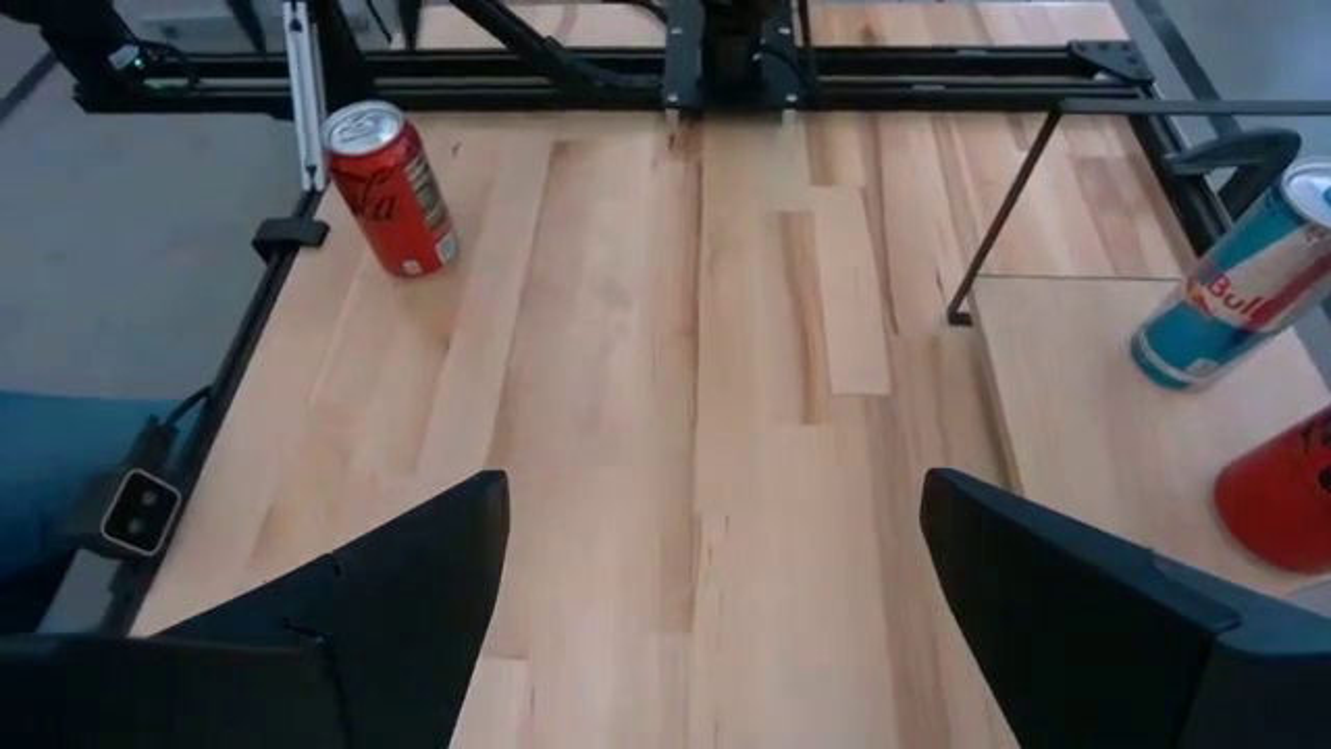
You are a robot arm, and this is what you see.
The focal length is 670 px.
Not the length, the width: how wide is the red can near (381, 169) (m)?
roughly 0.063 meters

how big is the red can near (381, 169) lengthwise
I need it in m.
roughly 0.129 meters

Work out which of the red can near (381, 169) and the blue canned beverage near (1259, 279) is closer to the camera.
the blue canned beverage

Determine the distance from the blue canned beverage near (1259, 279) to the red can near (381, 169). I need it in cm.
roughly 50.8 centimeters

